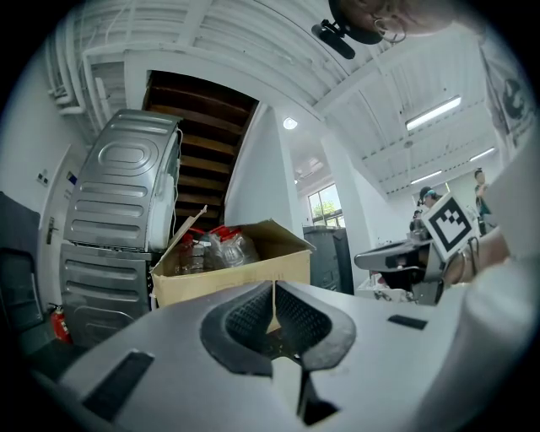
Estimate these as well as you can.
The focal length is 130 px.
Query: How far from the camera would you say pixel (237, 168) is?
Result: 198 cm
Query: Would you say pixel (258, 259) is behind pixel (260, 190), depth-wise, from the camera's view? Answer yes or no.
Result: No
Query: How far does the camera sit from pixel (180, 181)?
Result: 151 cm
